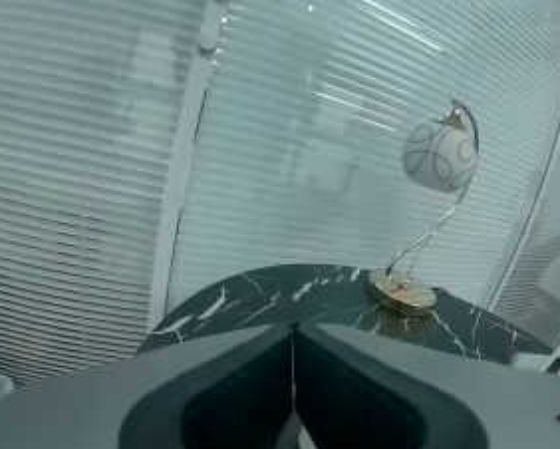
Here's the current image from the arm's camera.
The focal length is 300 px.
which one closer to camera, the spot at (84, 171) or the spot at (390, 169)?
The spot at (84, 171)
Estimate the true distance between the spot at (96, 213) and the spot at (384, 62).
633mm
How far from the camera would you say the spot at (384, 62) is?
524mm
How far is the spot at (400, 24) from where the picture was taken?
495mm
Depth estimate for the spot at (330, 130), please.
559mm
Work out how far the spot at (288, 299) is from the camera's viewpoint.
506mm
